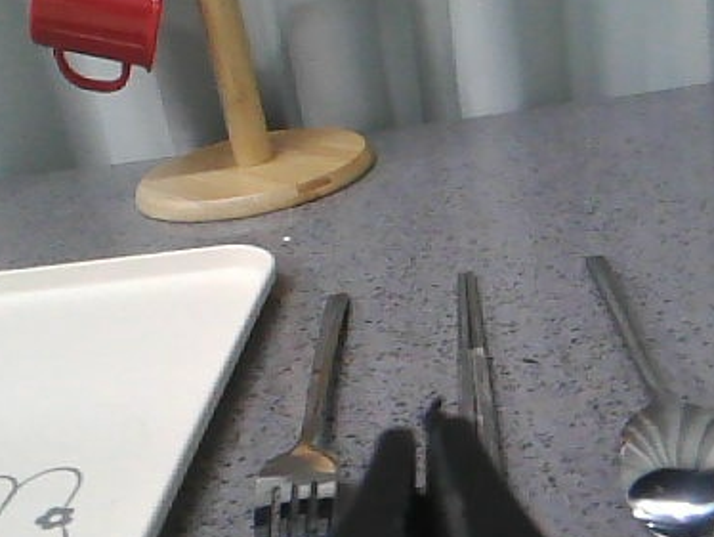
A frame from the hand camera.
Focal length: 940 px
In this photo, of pixel x=483, y=77 and pixel x=682, y=308, the more distant one is pixel x=483, y=77.
The distance from the camera to pixel x=126, y=42 is 525mm.
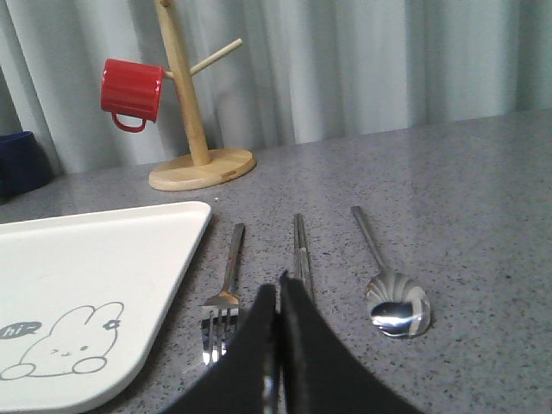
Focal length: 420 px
In this photo, of pixel x=467, y=97 and pixel x=233, y=297, the more distant one is pixel x=467, y=97.
The distance from the camera to pixel x=457, y=241 is 328mm.
